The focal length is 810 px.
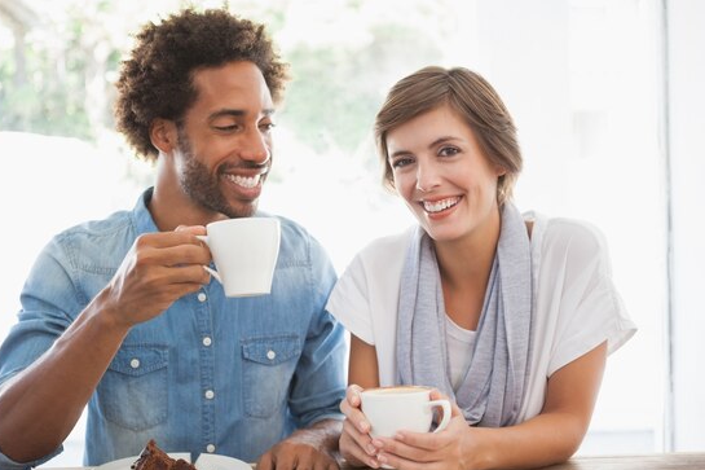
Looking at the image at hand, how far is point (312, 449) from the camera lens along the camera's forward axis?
1420 millimetres

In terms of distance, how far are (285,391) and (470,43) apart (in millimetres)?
2127

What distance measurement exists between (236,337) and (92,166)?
1897 millimetres

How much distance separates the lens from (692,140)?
132 inches

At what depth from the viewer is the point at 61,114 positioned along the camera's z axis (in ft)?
11.4

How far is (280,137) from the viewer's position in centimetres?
360

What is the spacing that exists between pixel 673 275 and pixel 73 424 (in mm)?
2833

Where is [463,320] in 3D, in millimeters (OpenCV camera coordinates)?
(248, 191, 1803)

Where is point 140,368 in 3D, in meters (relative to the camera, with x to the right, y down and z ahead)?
(-0.47, 0.30, 1.78)

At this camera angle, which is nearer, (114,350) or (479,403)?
(114,350)

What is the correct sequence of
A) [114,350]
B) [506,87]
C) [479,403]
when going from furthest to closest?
[506,87] > [479,403] > [114,350]

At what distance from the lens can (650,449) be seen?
3766 millimetres

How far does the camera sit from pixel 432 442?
1193mm

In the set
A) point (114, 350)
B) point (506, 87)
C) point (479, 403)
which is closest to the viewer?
point (114, 350)

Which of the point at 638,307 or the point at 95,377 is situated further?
the point at 638,307

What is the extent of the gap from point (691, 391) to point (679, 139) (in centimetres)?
107

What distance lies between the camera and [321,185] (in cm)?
362

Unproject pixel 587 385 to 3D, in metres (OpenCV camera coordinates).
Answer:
(0.46, 0.29, 1.57)

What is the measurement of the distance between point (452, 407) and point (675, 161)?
103 inches

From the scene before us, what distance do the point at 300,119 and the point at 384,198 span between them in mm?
518

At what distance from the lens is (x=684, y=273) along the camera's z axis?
11.3ft

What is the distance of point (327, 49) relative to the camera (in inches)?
143

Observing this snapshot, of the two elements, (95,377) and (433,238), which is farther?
(433,238)
